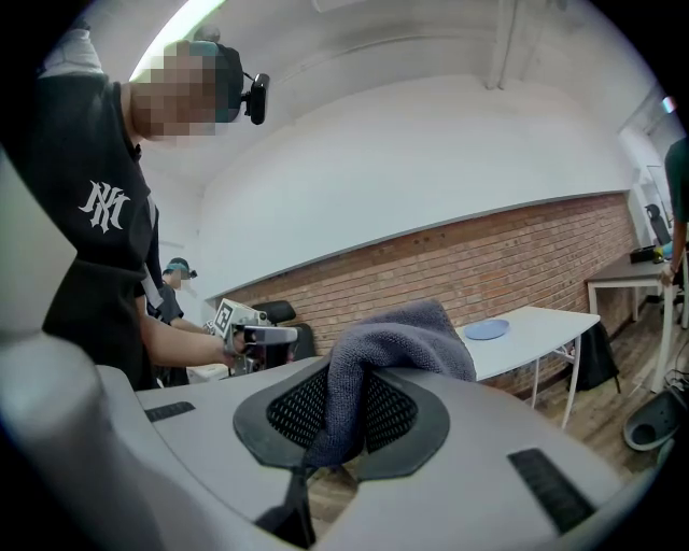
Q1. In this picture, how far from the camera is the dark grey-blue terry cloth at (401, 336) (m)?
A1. ~0.081 m.

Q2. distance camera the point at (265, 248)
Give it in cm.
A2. ~125.5 cm.

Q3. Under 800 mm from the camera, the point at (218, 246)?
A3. No.

